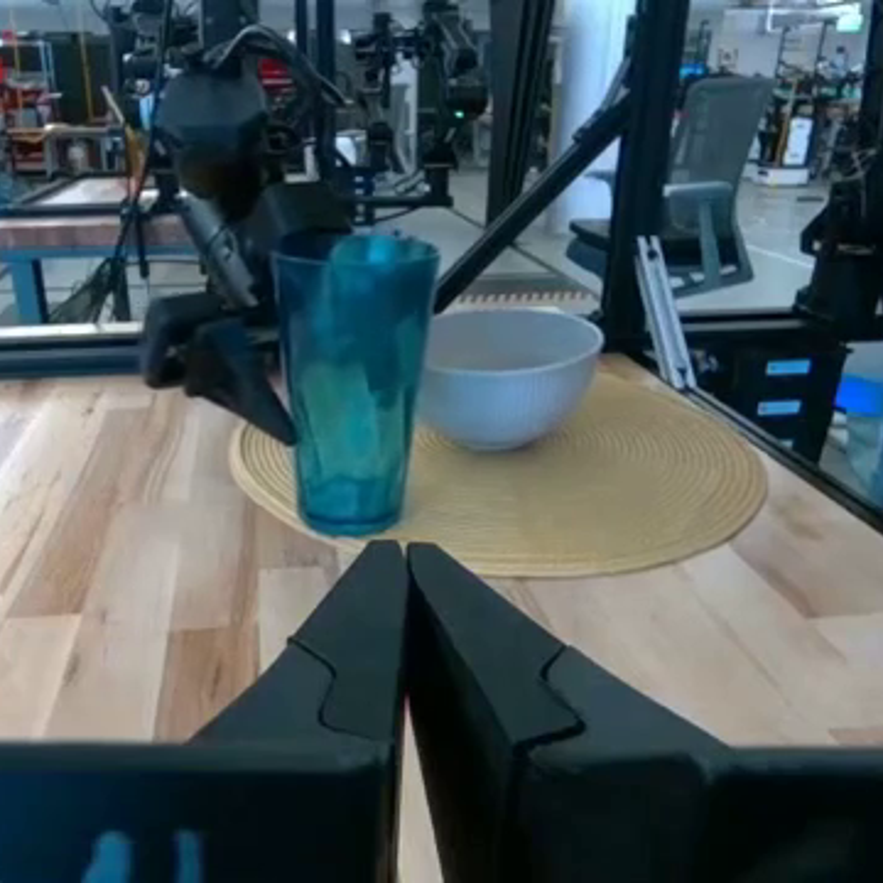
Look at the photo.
Query: What lateral correction lines the TCP up with the white bowl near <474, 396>?
A. 7.6 centimeters left
B. 7.6 centimeters right
Result: B
Query: What lateral correction lines the TCP up with the cup near <354, 280> in centimetres?
Result: 0.5 centimeters left
Query: What lateral correction lines the TCP up with the round woven placemat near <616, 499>?
A. 16.4 centimeters right
B. 16.4 centimeters left
Result: A
Query: What's the approach-axis offset to the white bowl from the fingertips?
A. 40.9 centimeters
B. 18.6 centimeters
Result: A
Query: What is the forward (approach-axis) distance from the jaw tips to the cup near <354, 280>?
A. 8.3 centimeters
B. 31.6 centimeters
C. 4.3 centimeters
D. 16.2 centimeters
Result: B
Query: What is the remaining forward travel for the fingers to reach the round woven placemat?
A. 37.0 centimeters
B. 10.8 centimeters
C. 19.9 centimeters
D. 5.8 centimeters
Result: A
